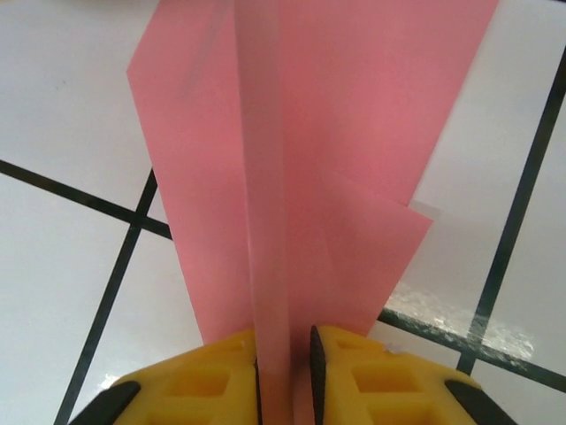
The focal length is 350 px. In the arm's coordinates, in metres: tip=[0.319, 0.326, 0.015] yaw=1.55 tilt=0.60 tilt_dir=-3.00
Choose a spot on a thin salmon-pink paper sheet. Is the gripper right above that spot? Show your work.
Thin salmon-pink paper sheet: at (294, 115)
Spot straight below the gripper: (290, 345)
Offset right in the image ≈ 0.003 m
Offset up in the image ≈ 0.062 m
Image right, in the arm's axes = (cos(yaw), sin(yaw)) = (cos(1.55), sin(1.55)) = (0.021, 1.000)
Image up, in the arm's axes = (-sin(yaw), cos(yaw)) = (-1.000, 0.021)
Move = offset right × image right + offset up × image up = 0.003 × (0.021, 1.000) + 0.062 × (-1.000, 0.021) = (-0.062, 0.004) m
Goal = tip + move = (0.319, 0.326) + (-0.062, 0.004) = (0.257, 0.330) m
Length of the move = √((-0.062)² + 0.004²) = 0.062 m
Lined up (within 0.02 m)? 0.062 ≥ 0.02, so no
